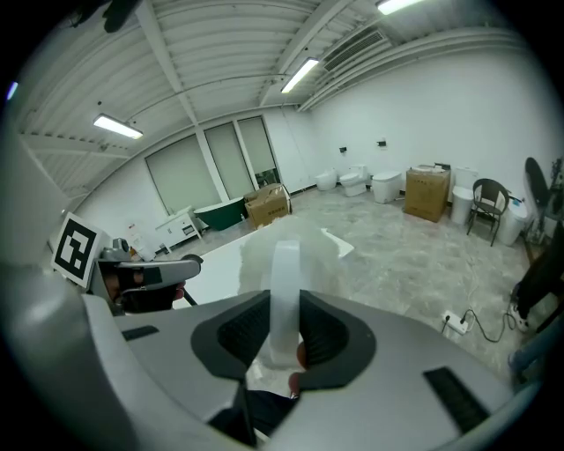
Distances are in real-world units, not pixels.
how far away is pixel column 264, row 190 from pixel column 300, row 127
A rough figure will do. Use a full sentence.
The distance separating pixel column 300, row 127 and pixel column 264, row 190 is roughly 2.8 m.
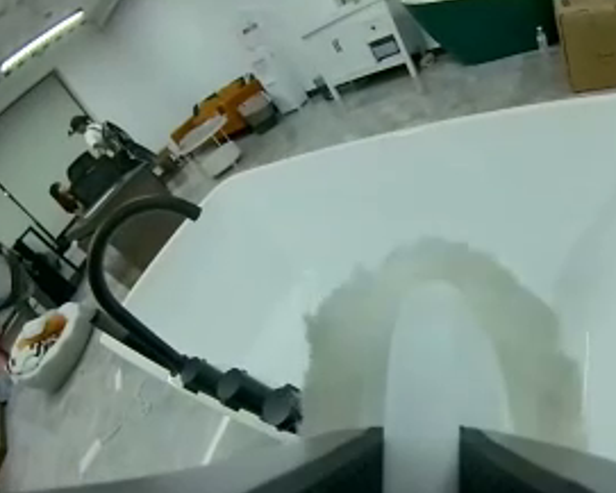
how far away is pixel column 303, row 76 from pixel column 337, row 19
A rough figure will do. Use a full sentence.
The distance separating pixel column 337, row 19 and pixel column 303, row 76 is roughly 1.3 m.
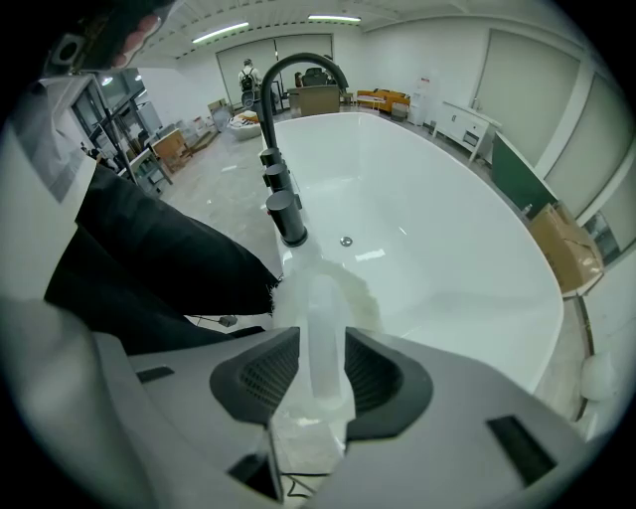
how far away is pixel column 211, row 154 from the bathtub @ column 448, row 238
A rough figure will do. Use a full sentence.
The distance separating the bathtub @ column 448, row 238 and pixel column 211, row 154 is roughly 3.3 m.
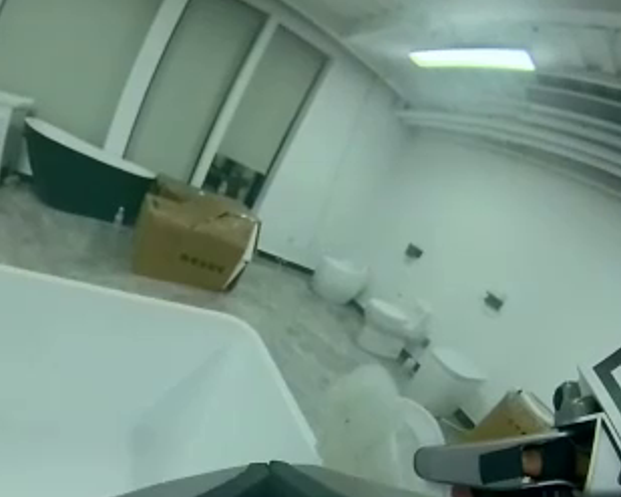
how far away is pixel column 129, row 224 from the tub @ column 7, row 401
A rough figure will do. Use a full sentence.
The distance separating the tub @ column 7, row 401 and pixel column 129, row 224 is roughly 2.3 m.
